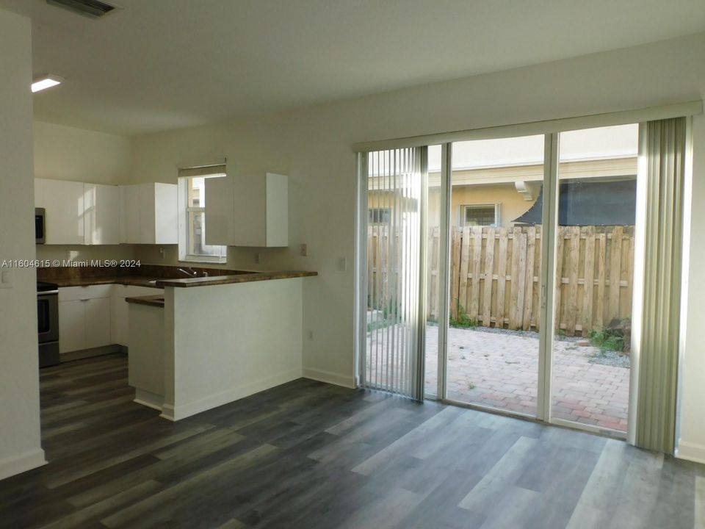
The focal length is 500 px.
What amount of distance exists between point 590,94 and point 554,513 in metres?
2.63

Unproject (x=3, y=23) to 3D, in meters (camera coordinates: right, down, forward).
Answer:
(-1.93, -1.33, 2.78)

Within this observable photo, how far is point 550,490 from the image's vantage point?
2.75m

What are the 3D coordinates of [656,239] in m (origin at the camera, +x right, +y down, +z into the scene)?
(1.96, -0.16, 3.23)

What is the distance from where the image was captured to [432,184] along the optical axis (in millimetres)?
4188

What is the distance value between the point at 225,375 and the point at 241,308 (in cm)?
57

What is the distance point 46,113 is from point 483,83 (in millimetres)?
4416

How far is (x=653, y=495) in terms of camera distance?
2.69 metres

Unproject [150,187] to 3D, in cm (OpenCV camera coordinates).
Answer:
(-238, -90, 591)

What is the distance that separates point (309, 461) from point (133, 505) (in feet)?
3.29

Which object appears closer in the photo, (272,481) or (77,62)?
(272,481)

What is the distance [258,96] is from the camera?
4477 millimetres

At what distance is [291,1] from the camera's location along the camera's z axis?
264 cm

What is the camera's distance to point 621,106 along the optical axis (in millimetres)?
3305

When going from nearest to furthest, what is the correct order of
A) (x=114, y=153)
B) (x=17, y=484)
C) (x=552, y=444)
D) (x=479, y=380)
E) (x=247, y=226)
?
(x=17, y=484), (x=552, y=444), (x=479, y=380), (x=247, y=226), (x=114, y=153)

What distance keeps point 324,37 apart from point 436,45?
0.73 meters

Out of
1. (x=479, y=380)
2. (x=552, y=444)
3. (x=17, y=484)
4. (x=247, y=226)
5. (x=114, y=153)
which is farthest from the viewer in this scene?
(x=114, y=153)

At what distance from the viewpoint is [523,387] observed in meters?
3.93

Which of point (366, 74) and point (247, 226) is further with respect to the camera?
point (247, 226)

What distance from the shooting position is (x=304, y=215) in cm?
491

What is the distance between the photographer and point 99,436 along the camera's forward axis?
11.2 ft

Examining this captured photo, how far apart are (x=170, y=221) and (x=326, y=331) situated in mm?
2601
